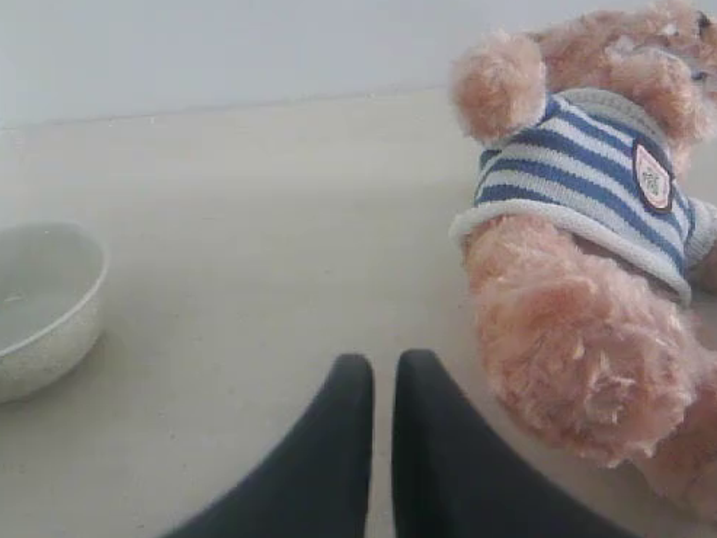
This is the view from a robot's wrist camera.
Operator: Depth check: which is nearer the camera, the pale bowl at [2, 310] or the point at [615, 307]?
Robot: Of the pale bowl at [2, 310] and the point at [615, 307], the one in front from the camera's view is the point at [615, 307].
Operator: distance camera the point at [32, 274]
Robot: The point at [32, 274] sits 0.468 meters from the camera.
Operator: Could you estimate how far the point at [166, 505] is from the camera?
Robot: From where the picture was taken, the point at [166, 505] is about 0.335 meters away.
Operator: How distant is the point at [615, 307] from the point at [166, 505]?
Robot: The point at [615, 307] lies at a distance from the point at [166, 505] of about 0.222 meters.
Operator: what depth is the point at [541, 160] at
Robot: The scene depth at the point at [541, 160] is 0.335 meters.
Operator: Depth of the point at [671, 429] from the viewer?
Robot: The depth of the point at [671, 429] is 0.234 meters.
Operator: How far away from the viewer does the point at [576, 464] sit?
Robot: The z-distance from the camera to the point at [576, 464] is 0.317 meters.
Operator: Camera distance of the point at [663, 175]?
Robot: The range from the camera to the point at [663, 175] is 0.362 meters.
